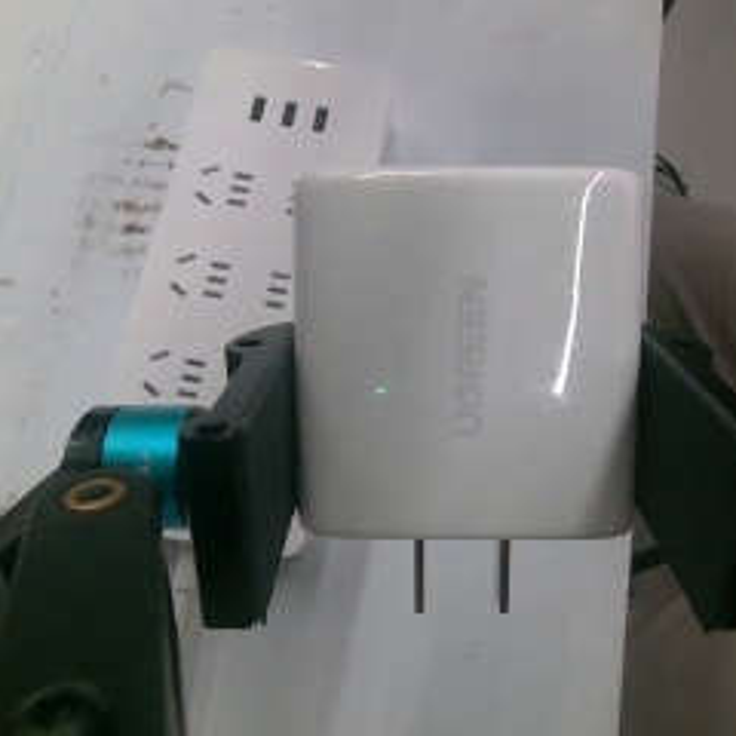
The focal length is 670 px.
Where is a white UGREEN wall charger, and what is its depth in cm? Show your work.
Position in the image: (470, 268)
Endpoints: (470, 170), (470, 538)
Apparent size = 538 - 170 = 368 px
Physical size ~ 5.1 cm
Distance = focal length * physical size / apparent size = 670 * 5.1 / 368 = 9.3 cm
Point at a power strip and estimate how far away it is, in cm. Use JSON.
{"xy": [286, 115], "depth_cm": 29.2}
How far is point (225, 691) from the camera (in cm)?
25.4
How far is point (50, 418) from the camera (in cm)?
27.9
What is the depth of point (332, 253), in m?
0.092
